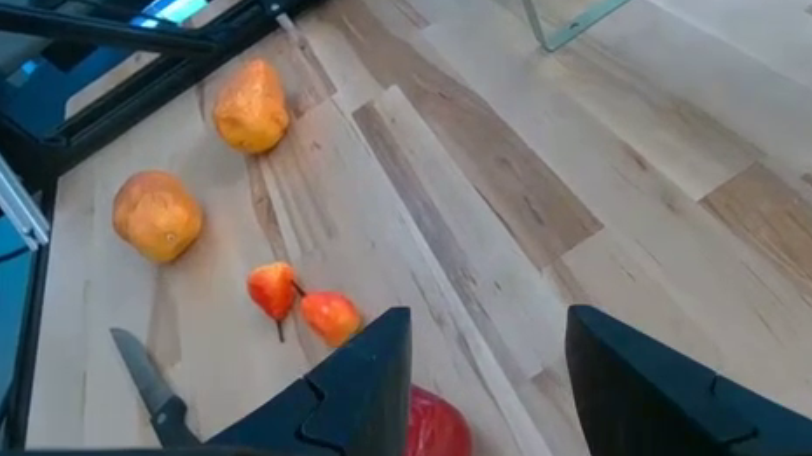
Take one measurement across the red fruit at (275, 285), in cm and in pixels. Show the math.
Actual size ≈ 3.0 cm
Endpoints: (257, 304), (292, 270)
Size in pixels = √((292 - 257)² + (304 - 270)²) = 49 px
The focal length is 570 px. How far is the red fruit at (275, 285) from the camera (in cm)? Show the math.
Depth = focal length × actual size / size in pixels = 570 × 3.0 / 49 = 34.9 cm
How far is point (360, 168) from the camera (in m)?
0.42
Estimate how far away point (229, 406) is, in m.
0.34
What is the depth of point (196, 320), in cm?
39.6
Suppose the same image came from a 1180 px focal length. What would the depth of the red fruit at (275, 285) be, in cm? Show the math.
Depth = focal length × actual size / size in pixels = 1180 × 3.0 / 49 = 72.2 cm
